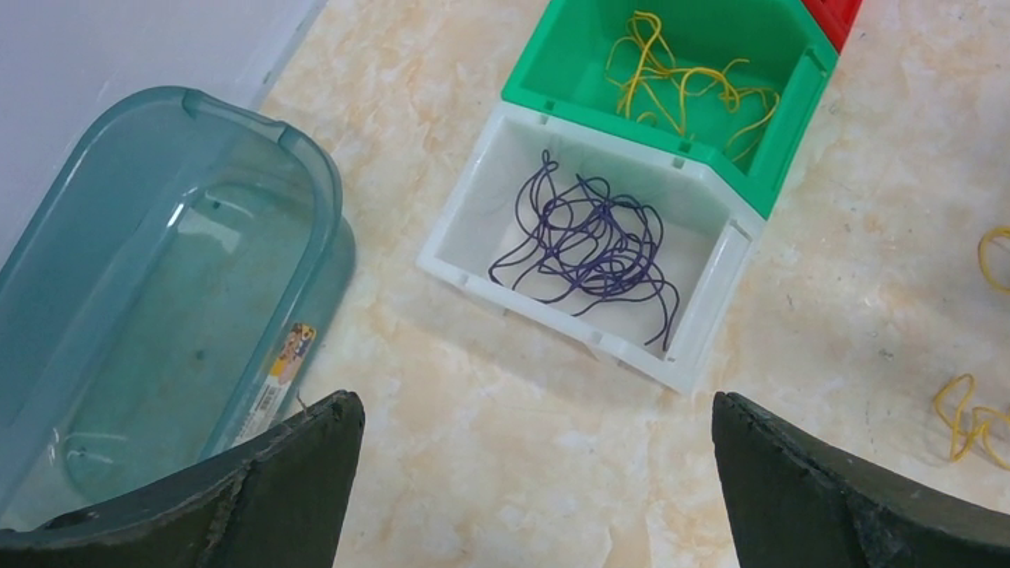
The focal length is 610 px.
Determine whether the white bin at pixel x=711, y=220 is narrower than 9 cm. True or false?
false
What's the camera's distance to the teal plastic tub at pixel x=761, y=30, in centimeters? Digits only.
38.2
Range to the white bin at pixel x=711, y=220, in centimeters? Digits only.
38.0
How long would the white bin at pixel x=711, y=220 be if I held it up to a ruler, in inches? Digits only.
7.1
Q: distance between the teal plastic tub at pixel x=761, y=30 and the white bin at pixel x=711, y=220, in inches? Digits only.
5.0
